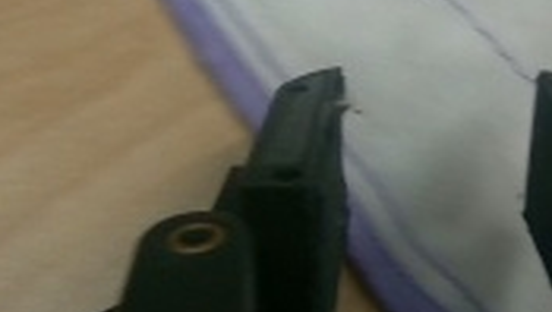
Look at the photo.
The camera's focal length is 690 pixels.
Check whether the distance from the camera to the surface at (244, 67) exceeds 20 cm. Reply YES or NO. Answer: NO
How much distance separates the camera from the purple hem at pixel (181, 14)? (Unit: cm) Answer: Depth: 13.6 cm.
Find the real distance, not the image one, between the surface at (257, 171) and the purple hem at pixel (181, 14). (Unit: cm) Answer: Around 6.9 cm.
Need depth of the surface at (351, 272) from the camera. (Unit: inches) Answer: 4.4 in from the camera.
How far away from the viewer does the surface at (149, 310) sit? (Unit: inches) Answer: About 2.5 in.
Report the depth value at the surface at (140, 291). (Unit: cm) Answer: Roughly 6.6 cm from the viewpoint.
